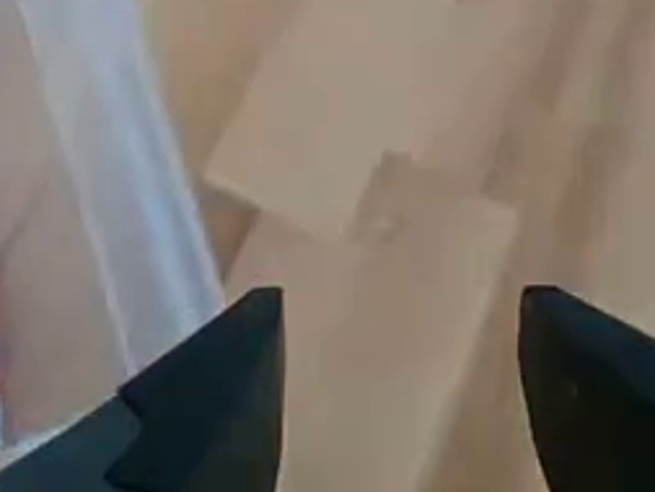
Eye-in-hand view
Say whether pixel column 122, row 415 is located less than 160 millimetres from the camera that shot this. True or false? True.
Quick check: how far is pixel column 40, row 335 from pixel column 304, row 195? Approximately 79 millimetres.
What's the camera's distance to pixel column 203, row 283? About 227 millimetres from the camera.
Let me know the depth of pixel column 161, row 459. I'd estimate 64 millimetres.
